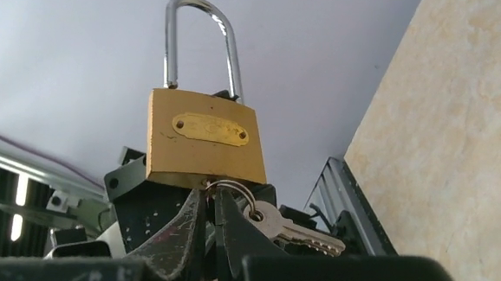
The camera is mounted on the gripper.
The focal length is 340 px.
Input: If a cloth is pulled across the picture starting from the right edge, which gets covered first: the shackle at <180, 1> or the thin silver key at <276, 227>?
Output: the thin silver key
Input: Suppose a light puff of air blows the shackle at <180, 1> slightly toward the camera's left. Do the shackle at <180, 1> and the thin silver key at <276, 227> end up closer together or further apart?
Output: further apart
